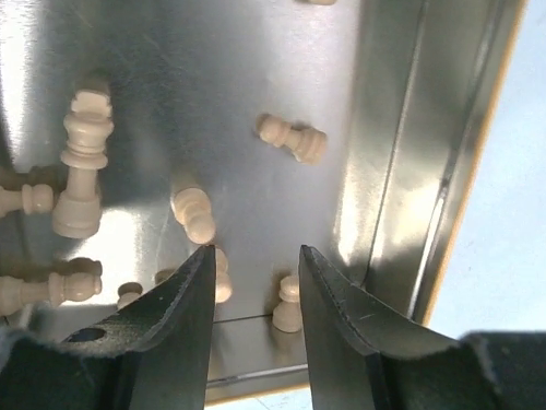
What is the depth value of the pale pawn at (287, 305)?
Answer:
Around 0.219 meters.
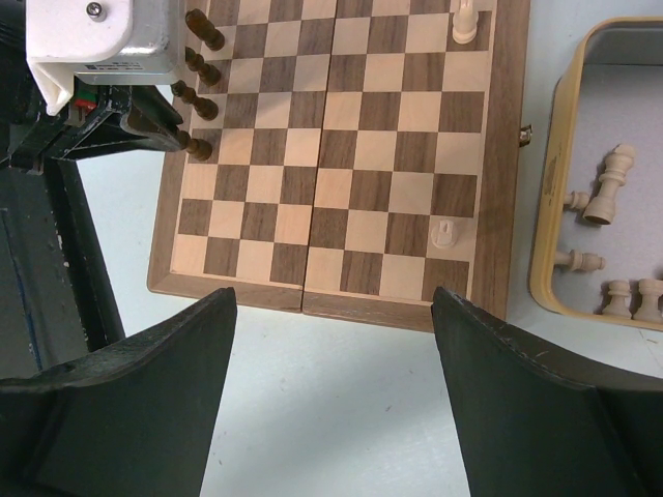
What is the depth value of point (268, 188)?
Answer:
Around 0.320 meters.
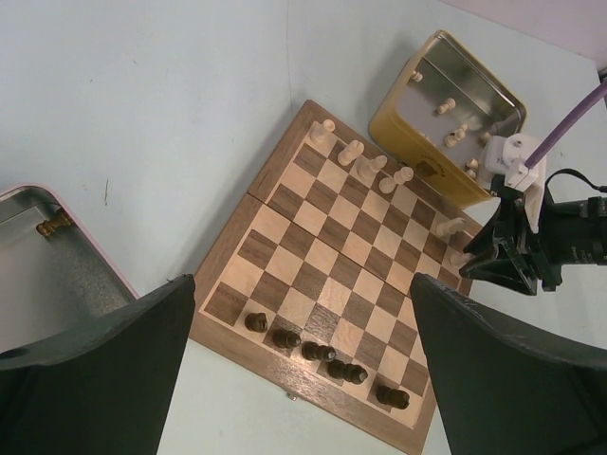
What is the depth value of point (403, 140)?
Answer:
Around 0.450 meters.
